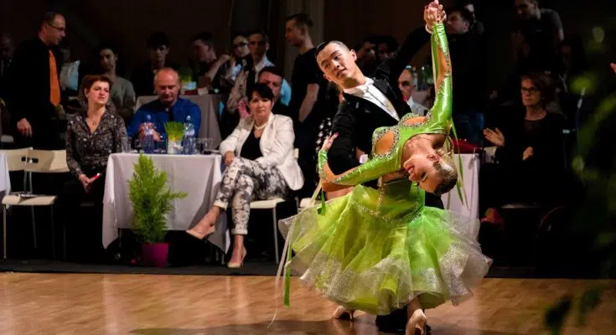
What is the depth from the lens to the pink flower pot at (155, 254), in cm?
1062.7
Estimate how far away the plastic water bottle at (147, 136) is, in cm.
1105.4
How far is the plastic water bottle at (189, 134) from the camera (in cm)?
1095.7
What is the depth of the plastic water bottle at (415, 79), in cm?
1259.2
